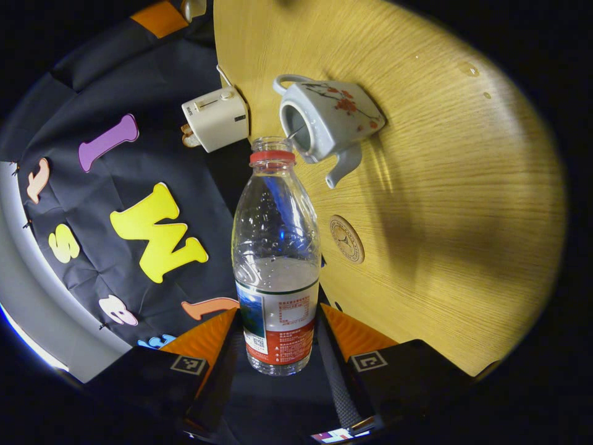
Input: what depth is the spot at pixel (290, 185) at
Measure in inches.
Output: 4.2 inches, roughly.
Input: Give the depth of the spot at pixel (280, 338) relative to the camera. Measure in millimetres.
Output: Its depth is about 101 millimetres.
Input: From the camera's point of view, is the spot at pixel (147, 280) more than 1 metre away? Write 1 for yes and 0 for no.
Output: 0
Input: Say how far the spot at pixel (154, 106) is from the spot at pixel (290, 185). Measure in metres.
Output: 0.816 metres
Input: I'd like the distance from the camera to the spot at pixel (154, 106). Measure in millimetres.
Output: Estimated at 483 millimetres.
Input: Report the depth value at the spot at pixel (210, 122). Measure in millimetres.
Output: 368 millimetres, roughly.
